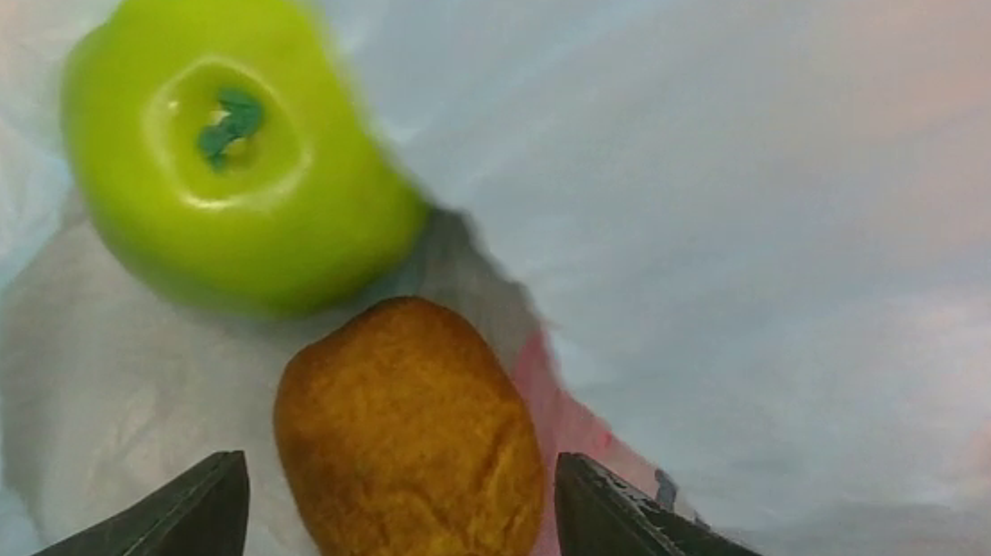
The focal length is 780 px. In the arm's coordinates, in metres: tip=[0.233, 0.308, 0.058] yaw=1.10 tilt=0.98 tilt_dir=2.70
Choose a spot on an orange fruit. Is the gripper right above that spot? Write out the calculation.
Orange fruit: pixel (412, 458)
Where the gripper would land: (402, 478)
Offset right in the picture ~ 0.002 m
Offset up in the picture ~ 0.003 m
Picture right, in the arm's axes = (cos(yaw), sin(yaw)) = (cos(1.10), sin(1.10)) = (0.454, 0.891)
Picture up, in the arm's axes = (-sin(yaw), cos(yaw)) = (-0.891, 0.454)
Move = offset right * picture right + offset up * picture up = 0.002 * (0.454, 0.891) + 0.003 * (-0.891, 0.454) = (-0.002, 0.003) m
New position = tip + move = (0.233, 0.308) + (-0.002, 0.003) = (0.231, 0.311) m
Distance to move = sqrt((-0.002)**2 + 0.003**2) = 0.004 m
Lined up (within 0.02 m)? 0.004 < 0.02, so yes
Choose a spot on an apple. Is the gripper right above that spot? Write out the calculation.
Apple: pixel (237, 124)
Where the gripper would land: (402, 478)
Offset right in the picture ~ -0.030 m
Offset up in the picture ~ 0.066 m
Picture right, in the arm's axes = (cos(yaw), sin(yaw)) = (cos(1.10), sin(1.10)) = (0.454, 0.891)
Picture up, in the arm's axes = (-sin(yaw), cos(yaw)) = (-0.891, 0.454)
Move = offset right * picture right + offset up * picture up = -0.030 * (0.454, 0.891) + 0.066 * (-0.891, 0.454) = (-0.072, 0.003) m
New position = tip + move = (0.233, 0.308) + (-0.072, 0.003) = (0.161, 0.311) m
Distance to move = sqrt((-0.072)**2 + 0.003**2) = 0.072 m
Lined up (within 0.02 m)? 0.072 >= 0.02, so no
